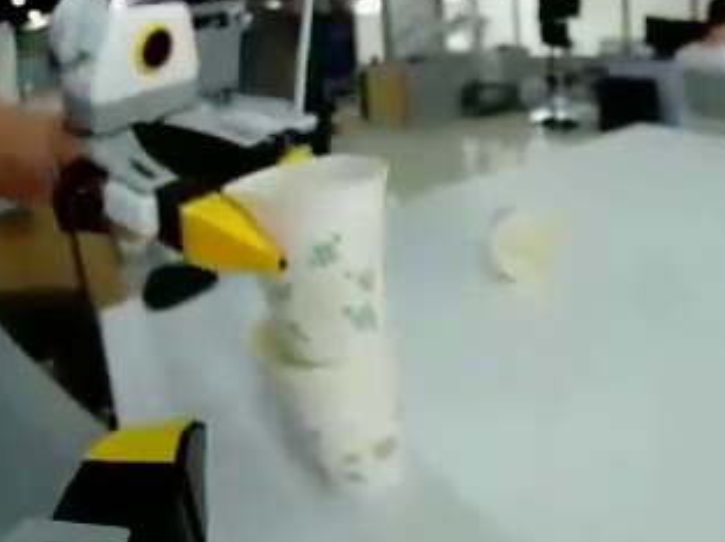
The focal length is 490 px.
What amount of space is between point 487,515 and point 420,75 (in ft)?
17.37

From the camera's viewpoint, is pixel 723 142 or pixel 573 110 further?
pixel 573 110

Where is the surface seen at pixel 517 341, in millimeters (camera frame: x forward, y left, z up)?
(374, -121, -58)

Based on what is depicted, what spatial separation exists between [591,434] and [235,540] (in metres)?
0.22

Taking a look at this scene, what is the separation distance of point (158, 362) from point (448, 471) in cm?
29.2

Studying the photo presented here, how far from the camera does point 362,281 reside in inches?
8.06

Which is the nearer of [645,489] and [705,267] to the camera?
[645,489]

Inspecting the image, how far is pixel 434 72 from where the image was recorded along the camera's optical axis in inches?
198.70

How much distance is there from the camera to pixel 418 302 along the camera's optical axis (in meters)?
0.46

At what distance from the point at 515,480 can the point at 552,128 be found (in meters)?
4.88

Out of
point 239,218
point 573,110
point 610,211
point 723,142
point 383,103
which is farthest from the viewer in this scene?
point 383,103

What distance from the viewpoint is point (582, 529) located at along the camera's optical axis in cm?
21.2

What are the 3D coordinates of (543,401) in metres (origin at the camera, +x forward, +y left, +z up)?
(0.308, -0.118, -0.091)

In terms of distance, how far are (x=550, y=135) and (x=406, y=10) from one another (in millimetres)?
2522

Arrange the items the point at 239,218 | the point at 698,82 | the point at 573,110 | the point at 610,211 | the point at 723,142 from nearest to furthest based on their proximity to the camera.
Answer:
the point at 239,218 → the point at 610,211 → the point at 723,142 → the point at 698,82 → the point at 573,110

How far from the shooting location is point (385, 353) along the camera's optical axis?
226 millimetres

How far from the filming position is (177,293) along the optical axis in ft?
1.76

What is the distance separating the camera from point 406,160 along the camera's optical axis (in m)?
4.11

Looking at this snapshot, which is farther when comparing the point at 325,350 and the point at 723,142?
the point at 723,142

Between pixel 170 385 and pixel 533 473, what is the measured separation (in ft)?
0.98

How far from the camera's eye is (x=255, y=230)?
0.20m

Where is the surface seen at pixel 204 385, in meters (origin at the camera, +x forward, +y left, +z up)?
(0.392, 0.136, -0.097)

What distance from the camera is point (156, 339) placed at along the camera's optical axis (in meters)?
0.47
